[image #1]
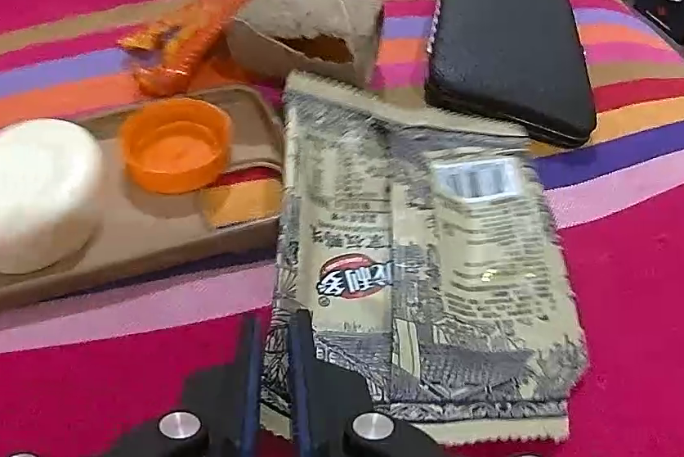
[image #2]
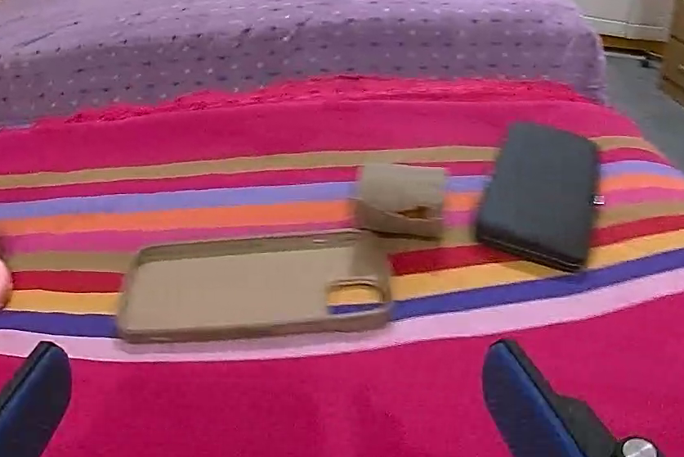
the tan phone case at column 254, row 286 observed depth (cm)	27.8
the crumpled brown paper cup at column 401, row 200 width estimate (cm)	5.3
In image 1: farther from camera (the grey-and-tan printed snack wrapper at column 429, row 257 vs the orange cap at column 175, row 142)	orange cap
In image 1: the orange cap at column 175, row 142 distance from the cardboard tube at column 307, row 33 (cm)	6.3
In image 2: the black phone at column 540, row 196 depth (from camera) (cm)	30.1
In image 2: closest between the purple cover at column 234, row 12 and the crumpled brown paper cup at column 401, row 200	crumpled brown paper cup
